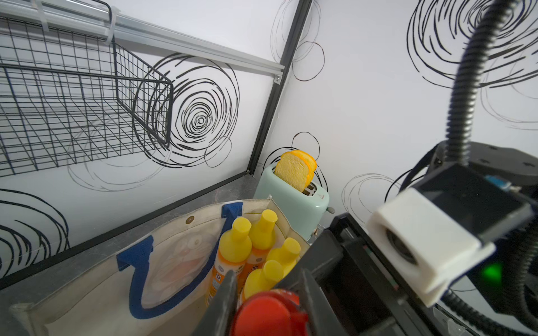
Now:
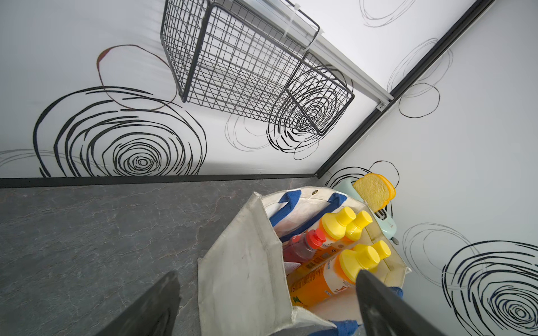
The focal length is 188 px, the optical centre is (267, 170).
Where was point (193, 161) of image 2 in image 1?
[47, 237]
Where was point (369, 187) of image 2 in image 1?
[289, 167]
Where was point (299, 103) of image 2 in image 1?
[171, 108]
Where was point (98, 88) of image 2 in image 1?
out of view
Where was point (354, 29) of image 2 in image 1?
out of view
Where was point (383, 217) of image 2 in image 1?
[313, 190]
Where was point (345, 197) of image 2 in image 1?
[239, 205]
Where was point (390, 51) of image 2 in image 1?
[252, 17]
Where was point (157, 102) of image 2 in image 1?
out of view
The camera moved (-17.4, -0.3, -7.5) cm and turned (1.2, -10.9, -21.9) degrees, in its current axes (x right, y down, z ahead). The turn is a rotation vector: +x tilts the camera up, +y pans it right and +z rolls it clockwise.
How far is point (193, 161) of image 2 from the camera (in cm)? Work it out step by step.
In image 1: (47, 237)
Lens distortion: small
Corrected for the turn = (47, 237) rotated by (-1.2, 10.9, 21.9) degrees = (109, 163)
Parallax in x = 109 - 193 = -84 px
Pixels from centre = 109 - 267 = -158 px
Depth = (focal length * move right - pixels from centre * move ahead) / parallax = (188 * (-17.4) - (-158) * (-7.5)) / (-84) = (-3271.2 - 1185) / (-84) = -4456.2 / (-84) = 53.0 cm
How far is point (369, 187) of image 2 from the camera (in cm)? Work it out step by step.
In image 1: (289, 167)
Lens distortion: small
Corrected for the turn = (289, 167) rotated by (-1.2, 10.9, 21.9) degrees = (324, 187)
Parallax in x = 324 - 369 = -45 px
Pixels from centre = 324 - 267 = 57 px
Depth = (focal length * move right - pixels from centre * move ahead) / parallax = (188 * (-17.4) - 57 * (-7.5)) / (-45) = (-3271.2 - (-427.5)) / (-45) = -2843.7 / (-45) = 63.2 cm
